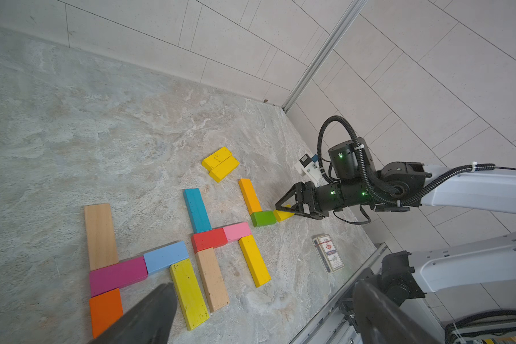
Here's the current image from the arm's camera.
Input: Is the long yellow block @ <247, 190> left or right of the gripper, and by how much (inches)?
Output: My estimate is 1.7 in to the left.
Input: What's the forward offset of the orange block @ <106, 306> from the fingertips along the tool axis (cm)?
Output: Close to 7.9 cm.
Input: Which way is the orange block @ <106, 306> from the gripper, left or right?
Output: I'm going with left.
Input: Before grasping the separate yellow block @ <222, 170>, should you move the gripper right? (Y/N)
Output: N
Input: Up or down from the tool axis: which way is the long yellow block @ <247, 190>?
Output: For pointing at the long yellow block @ <247, 190>, the required vertical shift in gripper coordinates is down.
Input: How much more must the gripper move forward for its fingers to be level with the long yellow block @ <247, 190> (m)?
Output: Something like 0.349 m.
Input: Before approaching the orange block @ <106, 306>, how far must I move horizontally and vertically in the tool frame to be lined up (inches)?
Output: The in-plane displacement from the gripper axis to the orange block @ <106, 306> amounts to 7.5 in to the left and 5.6 in down.
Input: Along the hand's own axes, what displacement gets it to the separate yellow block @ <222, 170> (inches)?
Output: It's 4.1 in to the left, 3.9 in down and 14.1 in forward.
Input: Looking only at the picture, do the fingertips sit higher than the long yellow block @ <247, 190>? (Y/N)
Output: N.
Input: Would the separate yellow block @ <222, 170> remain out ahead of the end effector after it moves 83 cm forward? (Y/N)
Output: N
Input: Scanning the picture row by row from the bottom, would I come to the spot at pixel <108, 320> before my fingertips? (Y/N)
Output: Y.
